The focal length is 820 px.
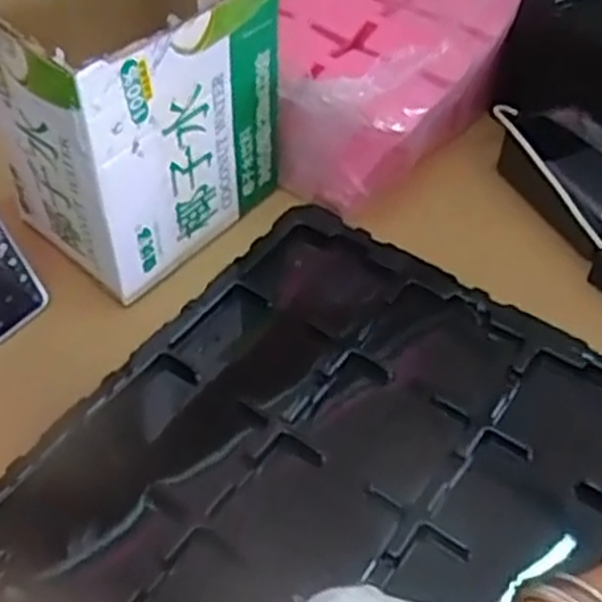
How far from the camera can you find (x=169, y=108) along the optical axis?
21.75 inches

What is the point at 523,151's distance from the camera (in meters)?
0.699

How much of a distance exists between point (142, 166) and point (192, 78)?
70 mm

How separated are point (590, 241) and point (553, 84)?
15.2 centimetres

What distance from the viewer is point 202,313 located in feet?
1.974

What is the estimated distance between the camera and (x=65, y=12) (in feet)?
2.006

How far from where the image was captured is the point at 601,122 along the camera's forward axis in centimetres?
70.1

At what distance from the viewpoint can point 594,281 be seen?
25.82 inches

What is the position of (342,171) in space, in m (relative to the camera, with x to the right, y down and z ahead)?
(0.034, -0.107, 0.675)

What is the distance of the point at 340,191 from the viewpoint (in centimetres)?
68.9

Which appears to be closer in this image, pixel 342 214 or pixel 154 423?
pixel 342 214

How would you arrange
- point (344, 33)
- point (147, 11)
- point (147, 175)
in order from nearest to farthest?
point (147, 175) < point (147, 11) < point (344, 33)

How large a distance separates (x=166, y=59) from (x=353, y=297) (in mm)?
307

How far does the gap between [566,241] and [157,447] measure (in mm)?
426

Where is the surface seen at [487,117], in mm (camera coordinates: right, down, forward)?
(177, -176, 781)

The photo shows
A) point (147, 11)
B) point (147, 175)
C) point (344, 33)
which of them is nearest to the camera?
point (147, 175)

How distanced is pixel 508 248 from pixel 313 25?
0.260 m

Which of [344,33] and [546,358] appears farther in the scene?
[344,33]

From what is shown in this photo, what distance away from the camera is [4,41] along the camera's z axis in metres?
0.500

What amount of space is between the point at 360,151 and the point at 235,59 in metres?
0.127

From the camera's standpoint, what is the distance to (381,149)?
2.120 ft

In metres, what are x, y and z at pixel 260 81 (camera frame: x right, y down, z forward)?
(-0.031, -0.169, 0.625)

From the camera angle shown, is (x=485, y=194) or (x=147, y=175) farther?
(x=485, y=194)
